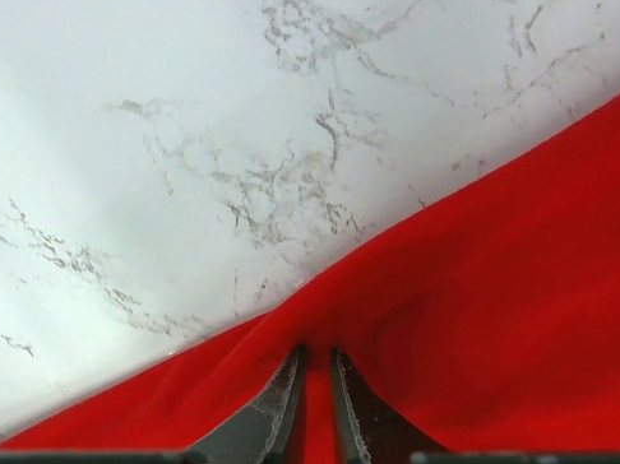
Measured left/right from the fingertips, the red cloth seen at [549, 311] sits 6.0cm right.
